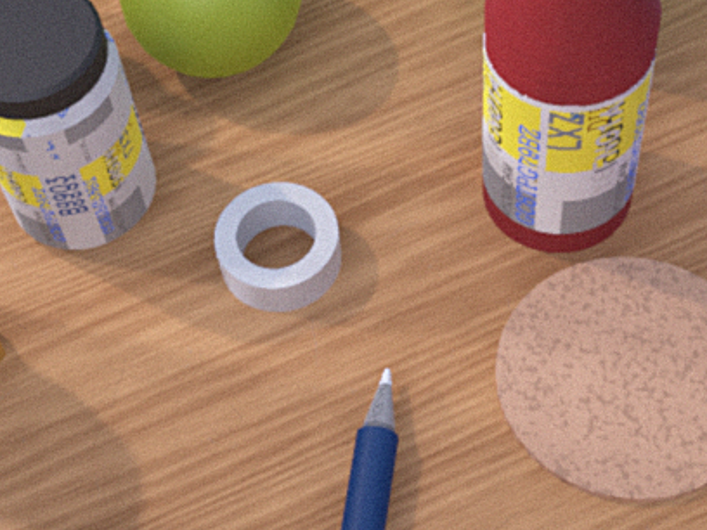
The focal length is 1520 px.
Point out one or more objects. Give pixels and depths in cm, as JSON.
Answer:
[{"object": "marker", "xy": [364, 518], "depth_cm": 54.1}]

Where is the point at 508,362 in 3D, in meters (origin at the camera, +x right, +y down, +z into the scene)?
(0.059, 0.037, 0.581)

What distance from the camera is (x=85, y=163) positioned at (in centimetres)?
57.2

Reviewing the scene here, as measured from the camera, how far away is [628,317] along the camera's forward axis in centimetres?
58.8

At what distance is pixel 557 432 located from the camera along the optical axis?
0.57 metres

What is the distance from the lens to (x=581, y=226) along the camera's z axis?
592 mm

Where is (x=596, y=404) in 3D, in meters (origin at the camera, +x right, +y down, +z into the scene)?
(0.090, 0.052, 0.570)

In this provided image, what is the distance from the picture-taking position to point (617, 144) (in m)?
0.55

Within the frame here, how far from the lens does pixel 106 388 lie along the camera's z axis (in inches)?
23.29

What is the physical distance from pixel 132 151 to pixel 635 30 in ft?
0.66

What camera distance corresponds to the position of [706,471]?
55.4 cm

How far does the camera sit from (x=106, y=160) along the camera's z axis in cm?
57.9
